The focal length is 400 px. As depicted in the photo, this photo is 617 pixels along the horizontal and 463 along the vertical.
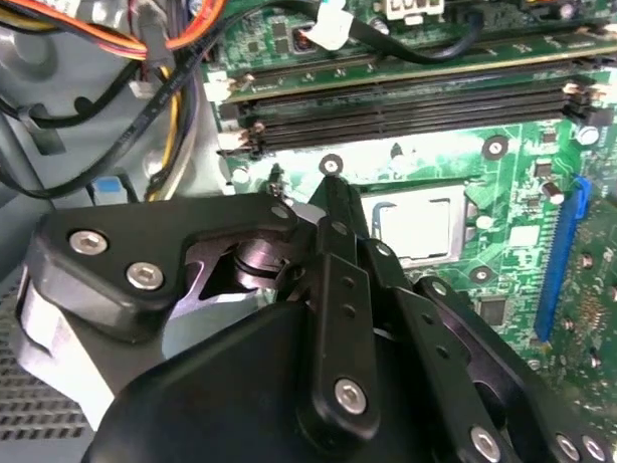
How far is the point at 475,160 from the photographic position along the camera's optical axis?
18.5cm

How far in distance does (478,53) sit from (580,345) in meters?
0.153

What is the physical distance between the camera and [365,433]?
5.9 centimetres

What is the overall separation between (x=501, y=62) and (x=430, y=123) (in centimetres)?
4.5

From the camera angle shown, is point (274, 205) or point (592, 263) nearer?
point (274, 205)

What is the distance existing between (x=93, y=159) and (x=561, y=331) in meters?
0.265

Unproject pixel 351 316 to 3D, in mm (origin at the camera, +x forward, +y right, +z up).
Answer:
(83, 9, -18)

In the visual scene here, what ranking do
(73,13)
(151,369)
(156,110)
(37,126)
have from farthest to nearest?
(37,126), (156,110), (73,13), (151,369)

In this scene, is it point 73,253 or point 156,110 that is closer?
point 73,253

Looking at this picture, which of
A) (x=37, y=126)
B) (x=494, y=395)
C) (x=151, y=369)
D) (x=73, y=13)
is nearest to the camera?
(x=151, y=369)

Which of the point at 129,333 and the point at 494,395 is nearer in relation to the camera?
the point at 129,333

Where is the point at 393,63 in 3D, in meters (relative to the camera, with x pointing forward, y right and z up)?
(0.142, 0.031, 0.061)

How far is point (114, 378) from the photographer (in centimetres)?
6.4

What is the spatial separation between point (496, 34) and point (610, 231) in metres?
0.094

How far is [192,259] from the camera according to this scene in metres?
0.091

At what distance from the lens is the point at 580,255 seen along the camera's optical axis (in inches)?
7.23

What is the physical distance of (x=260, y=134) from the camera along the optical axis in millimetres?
176

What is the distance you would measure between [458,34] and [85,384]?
169 mm

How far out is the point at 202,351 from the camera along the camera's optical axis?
0.068m

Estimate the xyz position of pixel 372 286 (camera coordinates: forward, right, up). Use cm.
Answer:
(11.1, 1.8, -1.5)

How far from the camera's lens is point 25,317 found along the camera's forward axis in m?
0.074

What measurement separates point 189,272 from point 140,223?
18 mm

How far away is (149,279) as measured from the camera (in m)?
0.071
